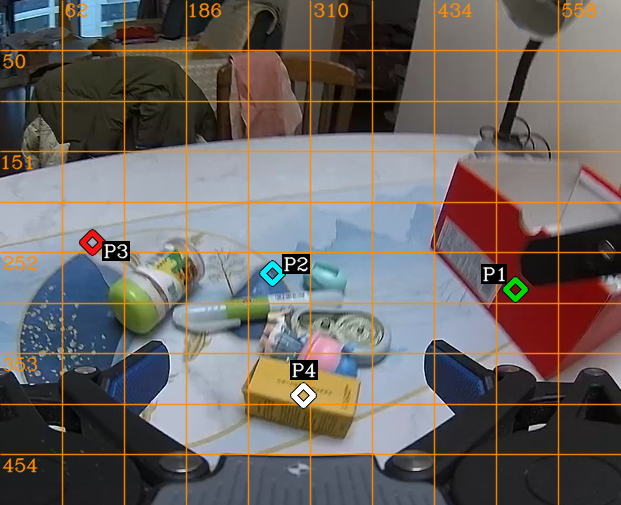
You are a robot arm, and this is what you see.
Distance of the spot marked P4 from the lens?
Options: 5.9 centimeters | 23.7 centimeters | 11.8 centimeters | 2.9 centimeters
23.7 centimeters
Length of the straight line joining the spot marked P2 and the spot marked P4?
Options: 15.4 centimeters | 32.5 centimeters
15.4 centimeters
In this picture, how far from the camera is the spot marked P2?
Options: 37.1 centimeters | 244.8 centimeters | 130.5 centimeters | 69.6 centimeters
37.1 centimeters
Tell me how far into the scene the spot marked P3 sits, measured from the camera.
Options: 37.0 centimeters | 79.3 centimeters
37.0 centimeters
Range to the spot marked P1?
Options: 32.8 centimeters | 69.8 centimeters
32.8 centimeters
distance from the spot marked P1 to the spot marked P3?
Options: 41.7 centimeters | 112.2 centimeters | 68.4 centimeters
41.7 centimeters
